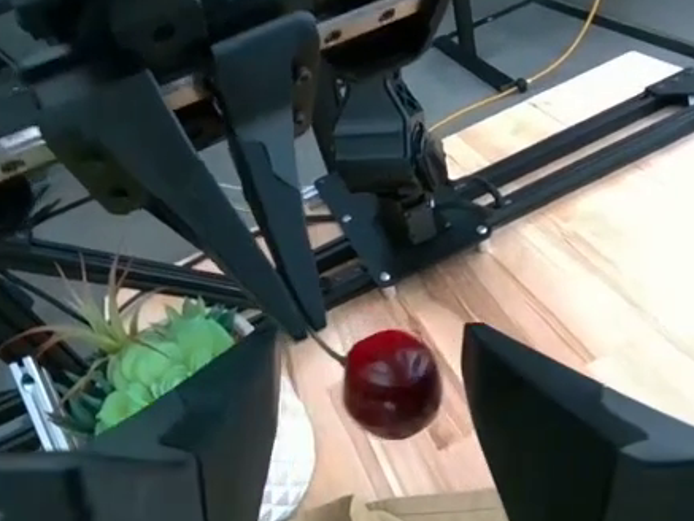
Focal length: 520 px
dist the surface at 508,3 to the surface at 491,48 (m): 0.5
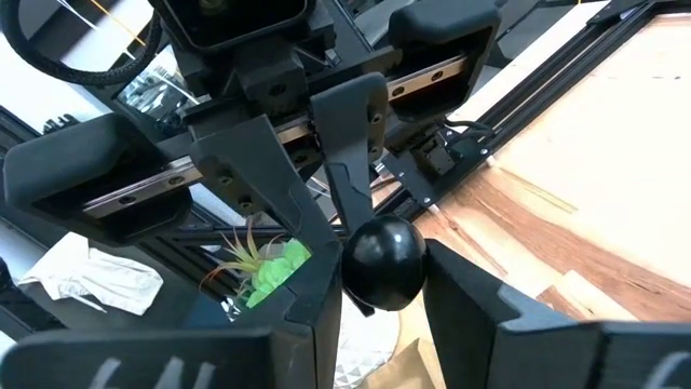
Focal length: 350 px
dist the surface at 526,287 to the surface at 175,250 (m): 0.4
